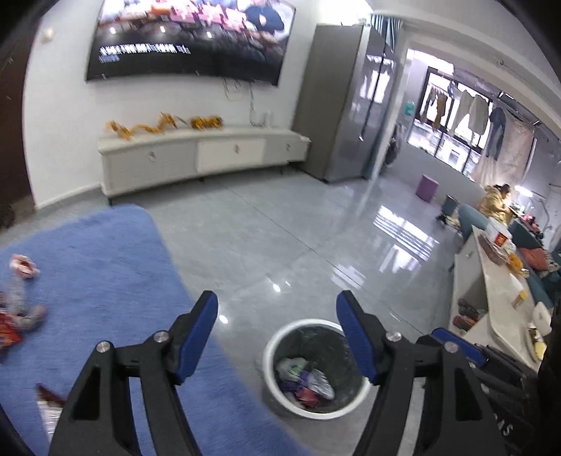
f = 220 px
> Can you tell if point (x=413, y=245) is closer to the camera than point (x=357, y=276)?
no
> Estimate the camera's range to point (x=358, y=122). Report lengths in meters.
approximately 1.8m
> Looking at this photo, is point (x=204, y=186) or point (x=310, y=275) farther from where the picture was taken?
point (x=204, y=186)
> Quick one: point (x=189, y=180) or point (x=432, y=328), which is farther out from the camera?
point (x=189, y=180)
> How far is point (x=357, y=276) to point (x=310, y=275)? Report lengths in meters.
approximately 0.3m
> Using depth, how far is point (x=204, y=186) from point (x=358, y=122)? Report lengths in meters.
approximately 1.6m
